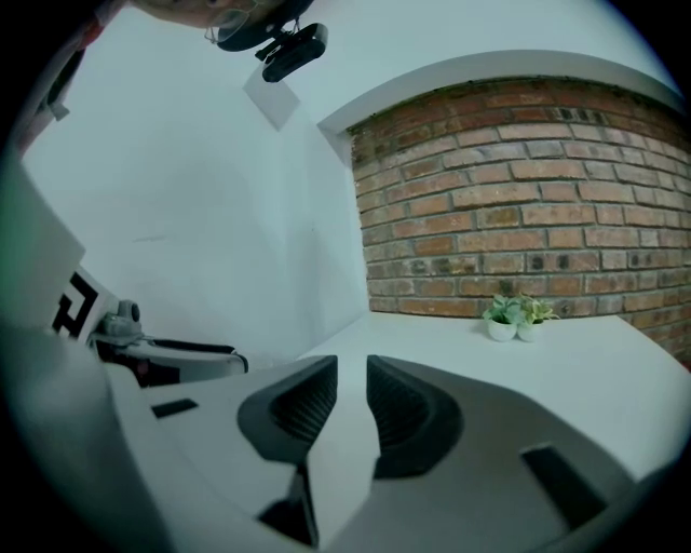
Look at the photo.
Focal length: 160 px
camera to the spot at <292, 170> distance pls
Roughly is fine.

approx. 43 centimeters

camera to the spot at <267, 265> distance pls
Roughly is fine.

approx. 46 centimeters

camera to the spot at <259, 331> distance pls
Roughly is fine.

approx. 42 centimeters

camera to the spot at <474, 165> distance pls
Roughly is fine.

approx. 32 centimeters

camera to the spot at <242, 270> distance pls
Roughly is fine.

approx. 40 centimeters

camera to the spot at <267, 337> distance pls
Roughly is fine.

approx. 44 centimeters

